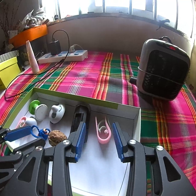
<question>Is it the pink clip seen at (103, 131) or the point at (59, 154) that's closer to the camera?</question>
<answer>The point at (59, 154) is nearer the lens.</answer>
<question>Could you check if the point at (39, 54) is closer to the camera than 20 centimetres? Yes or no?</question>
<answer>No.</answer>
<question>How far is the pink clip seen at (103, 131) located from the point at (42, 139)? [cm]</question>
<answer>It comes to 9.4 centimetres.</answer>
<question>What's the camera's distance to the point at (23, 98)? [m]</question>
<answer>The camera is 0.164 metres from the point at (23, 98).</answer>
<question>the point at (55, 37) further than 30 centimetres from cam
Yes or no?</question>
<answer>Yes.</answer>
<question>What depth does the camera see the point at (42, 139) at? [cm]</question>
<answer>Somewhere near 10.5 centimetres.</answer>
